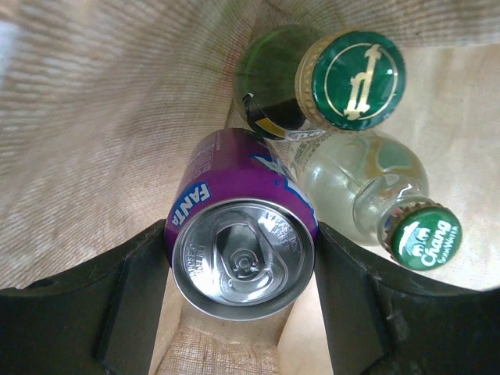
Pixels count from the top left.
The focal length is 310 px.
1. Looking at the picture, what's the actual width of the green cap near (x=426, y=238)? Use centimetres.
2.6 cm.
2. The green cap near (x=426, y=238) or the green bottle near (x=305, y=82): which one is nearer the camera?
The green bottle.
3. Camera-to-purple can near (x=242, y=226) range? Use centimetres.
11.6 cm.
